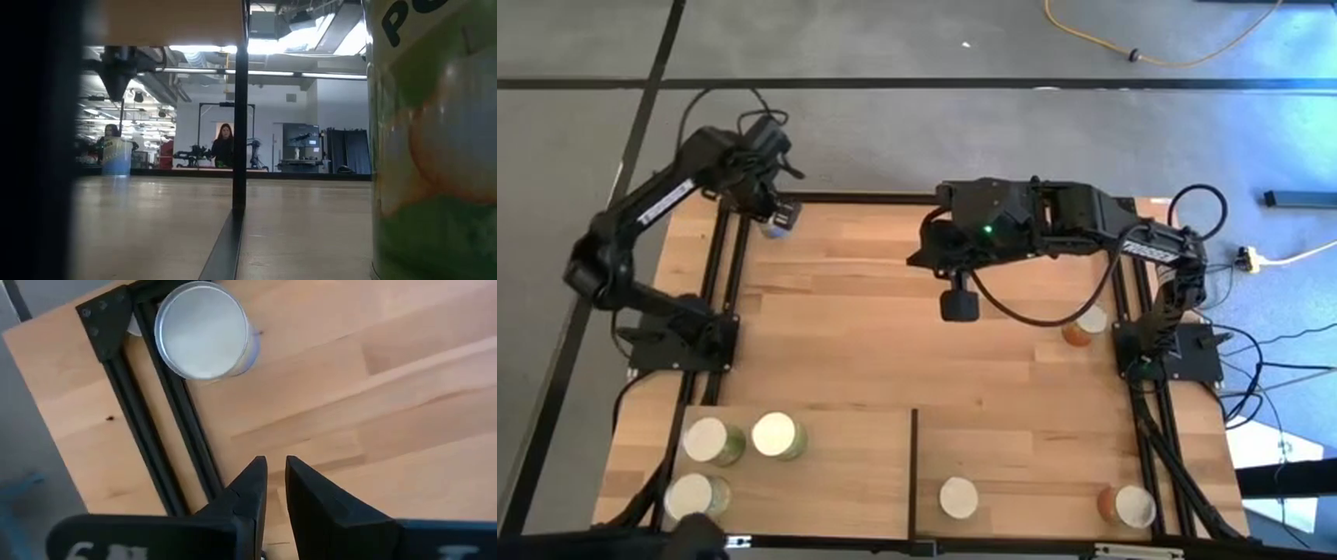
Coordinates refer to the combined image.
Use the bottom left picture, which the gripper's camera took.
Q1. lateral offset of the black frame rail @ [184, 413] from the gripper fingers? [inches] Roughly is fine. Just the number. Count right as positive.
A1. -3

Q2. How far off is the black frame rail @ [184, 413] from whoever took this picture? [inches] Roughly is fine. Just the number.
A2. 11

